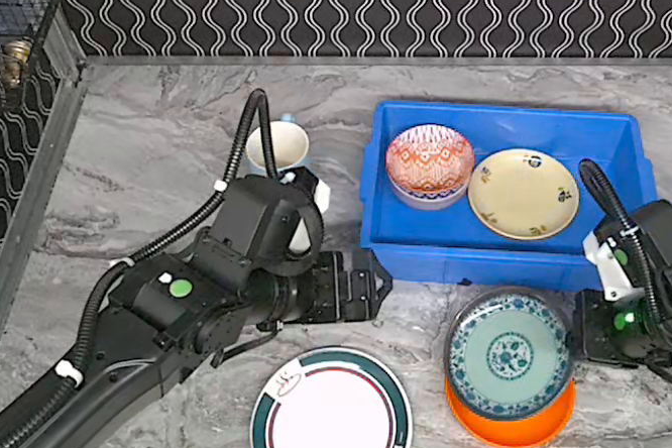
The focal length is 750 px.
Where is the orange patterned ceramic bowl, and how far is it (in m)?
(425, 160), 1.046 m
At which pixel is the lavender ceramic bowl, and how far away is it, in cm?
(417, 201), 97.8 cm
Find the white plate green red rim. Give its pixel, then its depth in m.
(331, 427), 0.850 m
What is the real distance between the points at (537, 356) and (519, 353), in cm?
2.1
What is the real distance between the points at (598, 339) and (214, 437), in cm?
44.8
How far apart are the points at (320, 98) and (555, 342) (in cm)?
54.0
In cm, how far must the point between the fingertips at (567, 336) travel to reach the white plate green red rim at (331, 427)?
28.4
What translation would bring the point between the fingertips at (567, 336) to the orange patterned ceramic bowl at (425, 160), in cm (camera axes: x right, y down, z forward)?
-14.2, -18.3, 23.5
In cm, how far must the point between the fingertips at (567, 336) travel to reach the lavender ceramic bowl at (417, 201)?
26.4
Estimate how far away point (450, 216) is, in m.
1.003
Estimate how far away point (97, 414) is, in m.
0.480
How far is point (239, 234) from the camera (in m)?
0.588
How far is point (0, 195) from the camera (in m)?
1.064
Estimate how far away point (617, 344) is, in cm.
70.3
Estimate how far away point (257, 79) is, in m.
1.207
